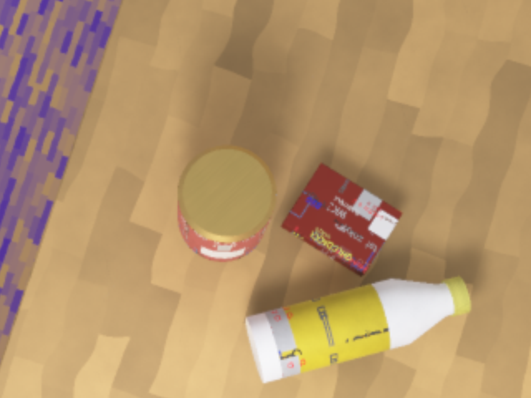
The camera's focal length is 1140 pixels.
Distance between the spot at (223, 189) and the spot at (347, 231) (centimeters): 14 cm
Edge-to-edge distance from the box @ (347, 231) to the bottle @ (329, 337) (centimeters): 1 cm
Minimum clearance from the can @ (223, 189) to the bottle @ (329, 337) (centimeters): 5 cm
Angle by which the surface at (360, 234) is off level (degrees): 0°
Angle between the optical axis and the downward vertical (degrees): 12°
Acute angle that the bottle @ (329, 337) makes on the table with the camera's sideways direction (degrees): 16°
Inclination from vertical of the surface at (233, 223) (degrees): 90°
